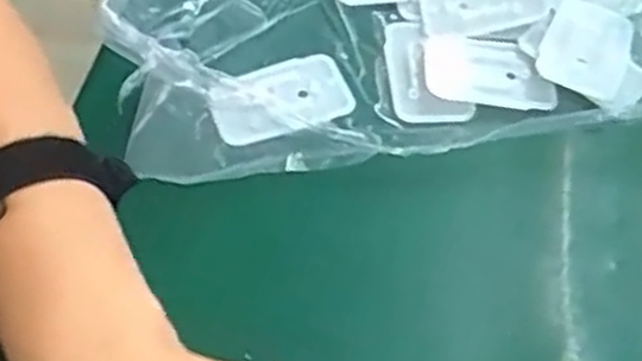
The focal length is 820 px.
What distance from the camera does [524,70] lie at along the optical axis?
0.422m

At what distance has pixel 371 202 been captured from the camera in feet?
1.246

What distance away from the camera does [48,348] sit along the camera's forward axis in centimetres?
29.1

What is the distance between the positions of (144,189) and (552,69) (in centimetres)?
21.1

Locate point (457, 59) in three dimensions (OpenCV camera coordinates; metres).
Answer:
(0.072, -0.063, 0.425)

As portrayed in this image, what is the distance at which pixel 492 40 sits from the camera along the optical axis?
0.427 m

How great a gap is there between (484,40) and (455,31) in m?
0.016

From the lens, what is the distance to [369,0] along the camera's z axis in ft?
1.486

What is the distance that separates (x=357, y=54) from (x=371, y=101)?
34 mm

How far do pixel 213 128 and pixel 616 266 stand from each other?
0.658ft

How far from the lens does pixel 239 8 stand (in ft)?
1.418

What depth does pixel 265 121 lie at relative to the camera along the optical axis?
16.08 inches

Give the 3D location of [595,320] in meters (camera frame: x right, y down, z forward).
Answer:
(0.119, 0.061, 0.355)

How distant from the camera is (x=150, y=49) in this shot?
1.160 ft

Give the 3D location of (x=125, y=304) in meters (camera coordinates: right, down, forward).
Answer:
(-0.070, 0.044, 0.306)

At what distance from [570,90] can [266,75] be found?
155 mm

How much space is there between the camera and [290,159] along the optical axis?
390mm
